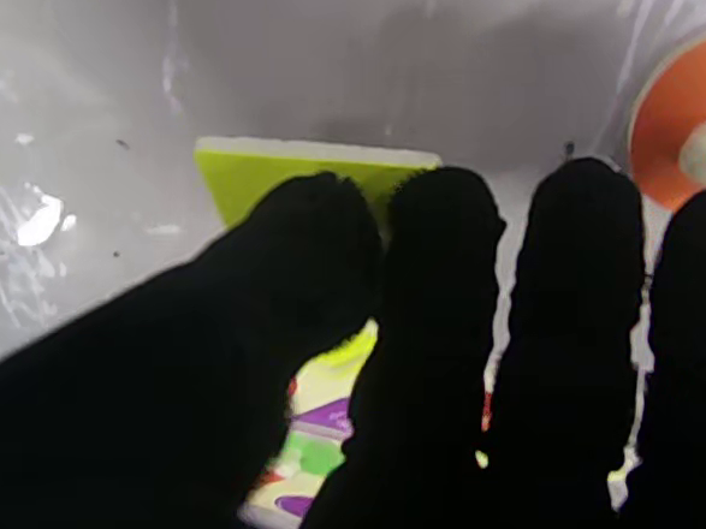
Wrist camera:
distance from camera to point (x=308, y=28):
13.8 centimetres
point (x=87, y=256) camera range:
23.3 centimetres
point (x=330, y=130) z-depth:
15.9 centimetres
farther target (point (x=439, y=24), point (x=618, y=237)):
point (x=439, y=24)
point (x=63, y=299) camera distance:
26.1 centimetres
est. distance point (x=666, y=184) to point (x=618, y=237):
5.5 centimetres
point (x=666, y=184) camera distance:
14.0 centimetres
